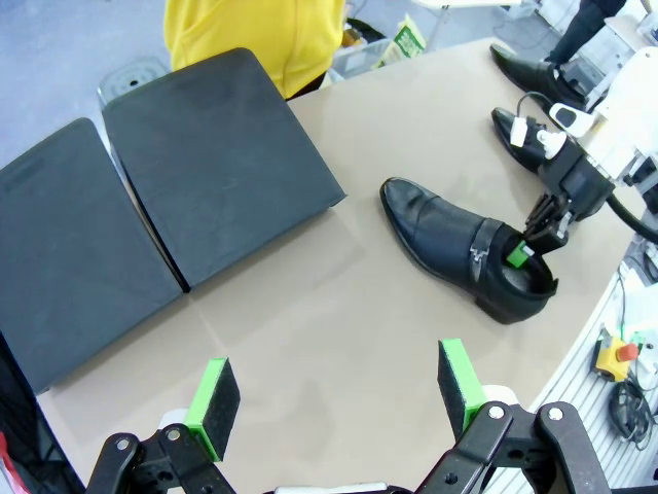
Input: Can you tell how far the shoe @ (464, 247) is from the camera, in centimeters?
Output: Around 44.9 centimeters.
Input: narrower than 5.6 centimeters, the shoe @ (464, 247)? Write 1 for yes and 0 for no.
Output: 0
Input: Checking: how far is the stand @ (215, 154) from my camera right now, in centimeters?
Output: Around 40.4 centimeters.
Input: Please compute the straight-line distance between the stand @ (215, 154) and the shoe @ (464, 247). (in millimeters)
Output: Around 320 millimeters.
